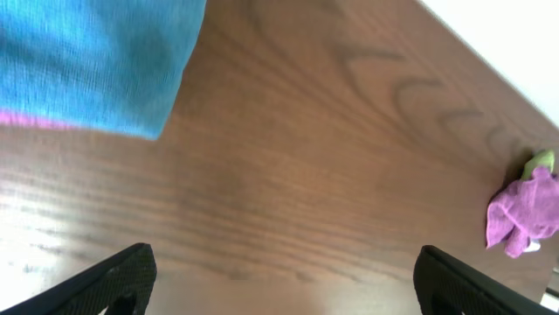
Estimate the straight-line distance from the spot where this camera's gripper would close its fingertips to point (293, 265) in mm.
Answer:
238

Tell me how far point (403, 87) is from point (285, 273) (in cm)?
25.8

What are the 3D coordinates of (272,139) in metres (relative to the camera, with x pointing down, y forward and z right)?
(-0.018, 0.272, -0.009)

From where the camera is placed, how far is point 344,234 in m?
0.345

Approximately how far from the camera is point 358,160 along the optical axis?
331mm

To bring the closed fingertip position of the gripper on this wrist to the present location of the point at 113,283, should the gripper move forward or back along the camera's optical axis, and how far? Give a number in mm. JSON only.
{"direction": "back", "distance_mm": 21}

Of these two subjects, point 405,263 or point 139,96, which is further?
point 405,263

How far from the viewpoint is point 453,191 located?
442 millimetres

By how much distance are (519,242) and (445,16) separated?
44.2 cm

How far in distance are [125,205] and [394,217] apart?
1.060 ft

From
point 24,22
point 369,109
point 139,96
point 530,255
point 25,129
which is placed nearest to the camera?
point 24,22

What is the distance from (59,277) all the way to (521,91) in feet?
2.217

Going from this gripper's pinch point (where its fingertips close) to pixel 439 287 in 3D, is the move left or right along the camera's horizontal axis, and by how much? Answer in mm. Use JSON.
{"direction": "right", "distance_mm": 46}

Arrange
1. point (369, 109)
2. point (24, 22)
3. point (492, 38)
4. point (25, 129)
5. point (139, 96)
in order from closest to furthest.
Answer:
point (24, 22)
point (139, 96)
point (25, 129)
point (369, 109)
point (492, 38)

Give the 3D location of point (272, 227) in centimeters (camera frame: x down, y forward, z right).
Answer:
(7.2, 29.3, -1.0)

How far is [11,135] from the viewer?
0.181 m

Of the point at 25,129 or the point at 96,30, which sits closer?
the point at 96,30

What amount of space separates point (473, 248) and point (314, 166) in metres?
0.408

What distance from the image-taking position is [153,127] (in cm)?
17.4

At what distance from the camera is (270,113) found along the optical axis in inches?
10.45

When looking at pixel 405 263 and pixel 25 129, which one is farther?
pixel 405 263

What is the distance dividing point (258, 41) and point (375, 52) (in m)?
0.140

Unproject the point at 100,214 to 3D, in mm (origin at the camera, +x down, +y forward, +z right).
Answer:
(43, 214, -139)

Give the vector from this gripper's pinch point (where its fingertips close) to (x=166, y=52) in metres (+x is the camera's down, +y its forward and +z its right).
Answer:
(-0.091, 0.058, -0.062)

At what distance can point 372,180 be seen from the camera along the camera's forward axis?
349mm

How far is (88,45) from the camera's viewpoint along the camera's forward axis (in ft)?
0.427

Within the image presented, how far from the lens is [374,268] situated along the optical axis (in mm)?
386
